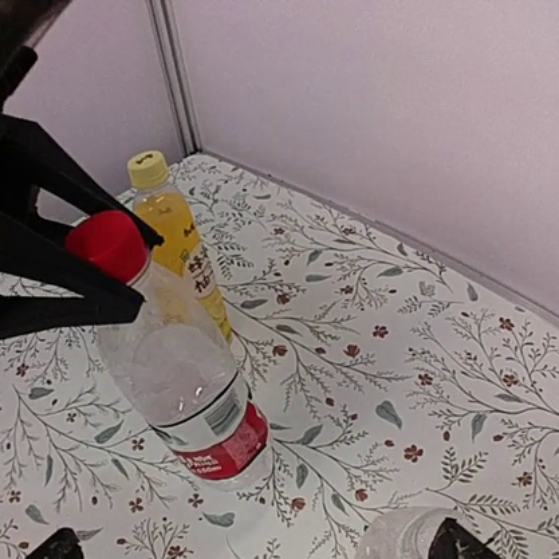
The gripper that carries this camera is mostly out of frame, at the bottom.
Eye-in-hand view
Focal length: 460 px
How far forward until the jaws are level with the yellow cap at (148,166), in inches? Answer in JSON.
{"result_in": 11.2}

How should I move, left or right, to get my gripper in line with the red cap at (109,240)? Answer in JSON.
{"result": "left"}

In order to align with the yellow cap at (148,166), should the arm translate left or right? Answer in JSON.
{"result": "left"}

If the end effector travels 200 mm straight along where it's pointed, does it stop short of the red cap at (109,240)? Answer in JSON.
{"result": false}

